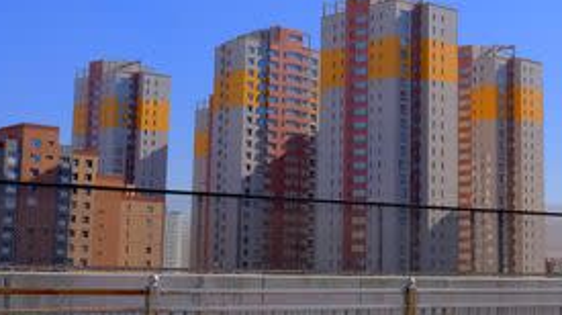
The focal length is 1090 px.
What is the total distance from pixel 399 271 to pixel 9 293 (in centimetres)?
1053

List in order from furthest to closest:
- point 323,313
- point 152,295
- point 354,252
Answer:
point 354,252
point 323,313
point 152,295

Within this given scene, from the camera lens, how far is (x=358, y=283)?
16147mm

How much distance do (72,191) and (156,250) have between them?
2.25 meters

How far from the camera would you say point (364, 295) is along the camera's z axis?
13722mm

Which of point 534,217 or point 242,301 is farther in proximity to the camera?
point 534,217

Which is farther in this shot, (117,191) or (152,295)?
(117,191)

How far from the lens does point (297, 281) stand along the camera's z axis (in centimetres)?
1476

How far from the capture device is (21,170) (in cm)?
4974

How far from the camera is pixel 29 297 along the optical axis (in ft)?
41.3

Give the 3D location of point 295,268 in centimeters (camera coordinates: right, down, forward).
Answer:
(28, 205, 2036)

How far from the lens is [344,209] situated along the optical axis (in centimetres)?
2092

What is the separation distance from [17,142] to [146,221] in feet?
123

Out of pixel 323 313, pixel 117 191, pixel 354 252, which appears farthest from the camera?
pixel 354 252

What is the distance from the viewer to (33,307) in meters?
11.7

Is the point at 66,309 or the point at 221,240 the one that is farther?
the point at 221,240

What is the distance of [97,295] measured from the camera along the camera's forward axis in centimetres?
1137

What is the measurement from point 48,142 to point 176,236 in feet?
116

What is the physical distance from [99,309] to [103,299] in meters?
0.79

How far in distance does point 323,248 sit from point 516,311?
22.3 ft

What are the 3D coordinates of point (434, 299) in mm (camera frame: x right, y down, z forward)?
(1976, 1835, 14034)

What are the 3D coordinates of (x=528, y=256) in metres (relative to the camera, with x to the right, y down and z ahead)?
(5.14, 2.08, 22.41)

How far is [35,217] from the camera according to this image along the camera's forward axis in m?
15.9
